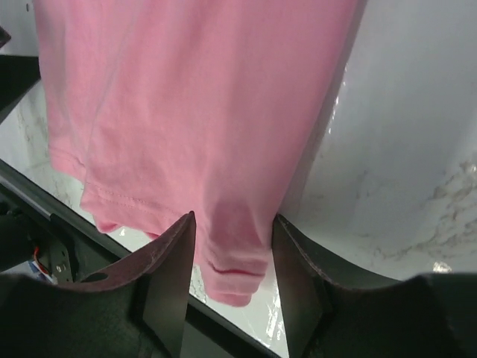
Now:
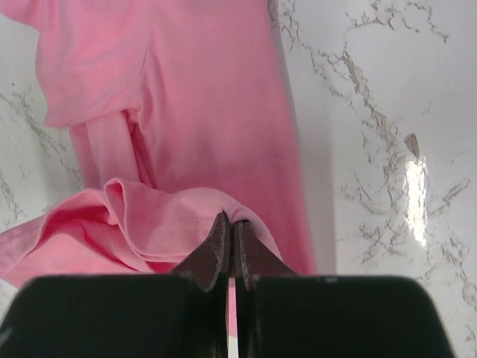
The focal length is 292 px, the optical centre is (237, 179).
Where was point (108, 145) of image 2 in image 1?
out of view
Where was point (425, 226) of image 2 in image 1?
out of view
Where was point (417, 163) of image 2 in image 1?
out of view
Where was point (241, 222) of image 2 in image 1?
on the gripper
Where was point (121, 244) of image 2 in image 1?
out of view
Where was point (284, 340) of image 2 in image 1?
on the gripper
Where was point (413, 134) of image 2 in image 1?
out of view
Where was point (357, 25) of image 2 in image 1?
out of view
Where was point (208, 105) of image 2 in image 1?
out of view
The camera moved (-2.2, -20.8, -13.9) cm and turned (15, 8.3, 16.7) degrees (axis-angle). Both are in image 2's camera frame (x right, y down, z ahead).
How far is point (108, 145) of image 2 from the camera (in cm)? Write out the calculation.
Match in image 1: out of view, so can't triangulate
Depth ≈ 25.9 cm
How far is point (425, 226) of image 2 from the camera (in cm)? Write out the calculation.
Match in image 1: out of view, so can't triangulate
Depth ≈ 19.2 cm
